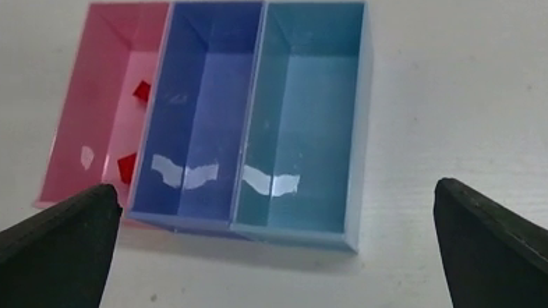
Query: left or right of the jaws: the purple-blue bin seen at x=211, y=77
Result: Left.
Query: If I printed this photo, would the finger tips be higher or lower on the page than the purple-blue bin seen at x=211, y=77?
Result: Lower.
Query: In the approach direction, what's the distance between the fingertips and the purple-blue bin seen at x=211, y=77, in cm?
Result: 24.9 cm.
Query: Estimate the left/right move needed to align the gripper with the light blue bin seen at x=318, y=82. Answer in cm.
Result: Right by 2.6 cm.
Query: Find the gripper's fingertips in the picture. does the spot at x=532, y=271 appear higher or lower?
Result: Lower.
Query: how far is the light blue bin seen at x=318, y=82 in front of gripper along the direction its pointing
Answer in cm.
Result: 22.8 cm.
